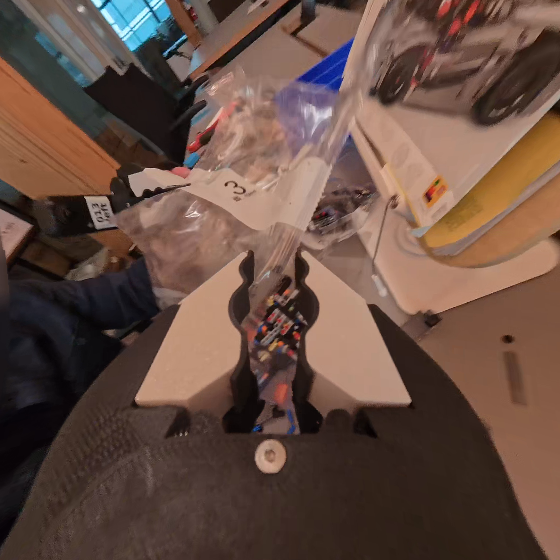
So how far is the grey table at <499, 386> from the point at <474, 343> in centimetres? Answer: Around 4.4 cm
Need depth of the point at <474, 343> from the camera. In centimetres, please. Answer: Around 28.3 cm
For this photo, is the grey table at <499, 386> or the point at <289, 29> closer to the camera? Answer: The grey table at <499, 386>
